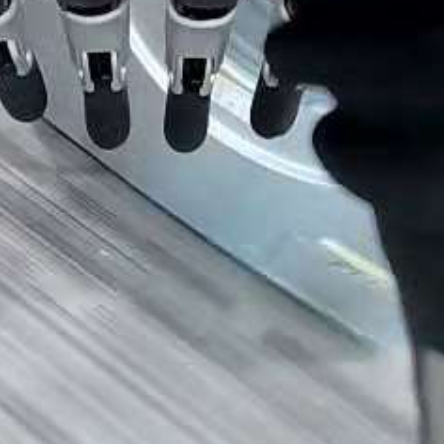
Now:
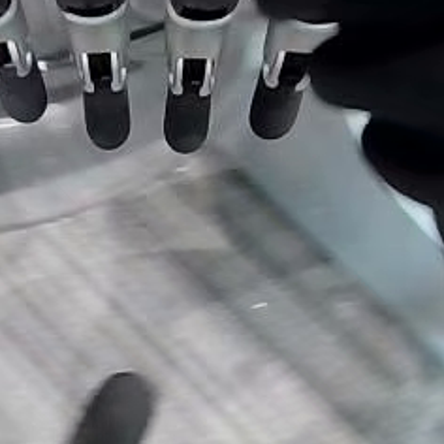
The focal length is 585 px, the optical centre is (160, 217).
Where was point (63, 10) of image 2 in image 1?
on the gripper
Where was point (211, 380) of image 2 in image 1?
[51, 290]
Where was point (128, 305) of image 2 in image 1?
out of view
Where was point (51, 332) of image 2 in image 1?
out of view
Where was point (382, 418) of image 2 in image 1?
[210, 310]
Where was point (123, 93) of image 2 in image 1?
on the gripper
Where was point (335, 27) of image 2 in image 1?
on the gripper
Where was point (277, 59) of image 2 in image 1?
on the gripper
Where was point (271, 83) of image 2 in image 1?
on the gripper
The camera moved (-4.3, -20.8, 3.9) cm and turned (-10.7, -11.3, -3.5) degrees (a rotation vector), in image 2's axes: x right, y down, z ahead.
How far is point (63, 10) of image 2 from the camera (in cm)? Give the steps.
In image 1: it moves with the camera, so can't triangulate
Estimated depth ≈ 13.4 cm
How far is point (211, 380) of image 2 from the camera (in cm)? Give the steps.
In image 1: (51, 290)
Lens distortion: small
With the camera's turn undone = (51, 290) rotated by (10.7, 11.3, 3.5) degrees = (167, 177)
Shift in y = 177 - 380 = -203 px
Pixels from centre = 177 - 217 = -40 px
Depth = (focal length × move down - pixels from centre × move ahead) / shift = (585 × (-20.8) - (-40) × 3.9) / (-203) = (-12168 - (-156)) / (-203) = -12012 / (-203) = 59.2 cm
